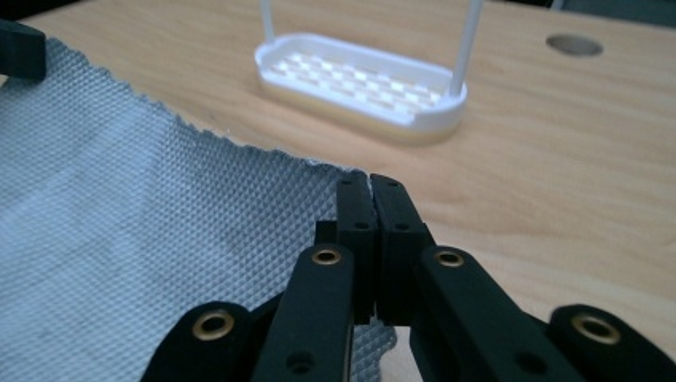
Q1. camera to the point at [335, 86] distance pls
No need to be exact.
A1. 10 in.

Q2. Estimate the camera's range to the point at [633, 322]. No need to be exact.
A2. 6 in.

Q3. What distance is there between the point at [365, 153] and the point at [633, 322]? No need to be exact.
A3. 6 in.

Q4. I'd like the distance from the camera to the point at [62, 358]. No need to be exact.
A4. 5 in.

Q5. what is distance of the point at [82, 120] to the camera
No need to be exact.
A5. 7 in.

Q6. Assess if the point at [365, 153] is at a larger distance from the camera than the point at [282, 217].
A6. Yes.

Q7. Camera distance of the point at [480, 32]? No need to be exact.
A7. 14 in.

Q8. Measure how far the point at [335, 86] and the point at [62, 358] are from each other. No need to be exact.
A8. 9 in.

